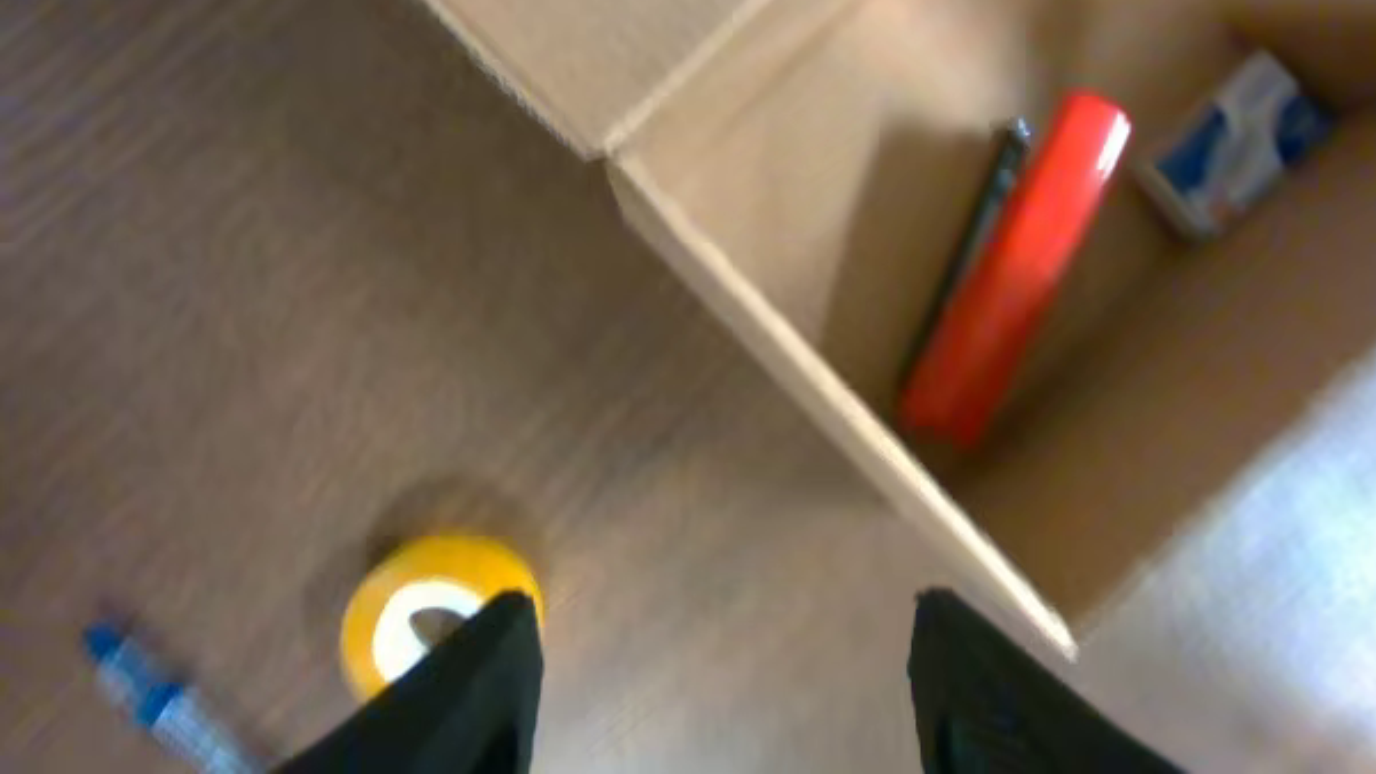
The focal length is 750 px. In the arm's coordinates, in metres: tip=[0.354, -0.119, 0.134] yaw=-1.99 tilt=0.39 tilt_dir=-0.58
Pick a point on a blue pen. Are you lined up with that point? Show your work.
Blue pen: at (154, 697)
Spot straight below the gripper: (700, 436)
Offset right in the image ≈ -0.164 m
Offset up in the image ≈ -0.079 m
Image right, in the arm's axes = (cos(yaw), sin(yaw)) = (cos(-1.99), sin(-1.99)) = (-0.407, -0.913)
Image up, in the arm's axes = (-sin(yaw), cos(yaw)) = (0.913, -0.407)
Move = offset right * image right + offset up * image up = -0.164 * (-0.407, -0.913) + (-0.079) * (0.913, -0.407) = (-0.005, 0.182) m
Goal = tip + move = (0.354, -0.119) + (-0.005, 0.182) = (0.349, 0.063) m
Length of the move = sqrt((-0.005)^2 + 0.182^2) = 0.182 m
Lined up (within 0.02 m)? 0.182 >= 0.02, so no
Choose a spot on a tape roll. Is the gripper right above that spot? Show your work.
Tape roll: at (445, 571)
Spot straight below the gripper: (700, 436)
Offset right in the image ≈ -0.076 m
Offset up in the image ≈ -0.037 m
Image right, in the arm's axes = (cos(yaw), sin(yaw)) = (cos(-1.99), sin(-1.99)) = (-0.407, -0.913)
Image up, in the arm's axes = (-sin(yaw), cos(yaw)) = (0.913, -0.407)
Move = offset right * image right + offset up * image up = -0.076 * (-0.407, -0.913) + (-0.037) * (0.913, -0.407) = (-0.003, 0.084) m
Goal = tip + move = (0.354, -0.119) + (-0.003, 0.084) = (0.351, -0.035) m
Length of the move = sqrt((-0.003)^2 + 0.084^2) = 0.084 m
Lined up (within 0.02 m)? 0.084 >= 0.02, so no
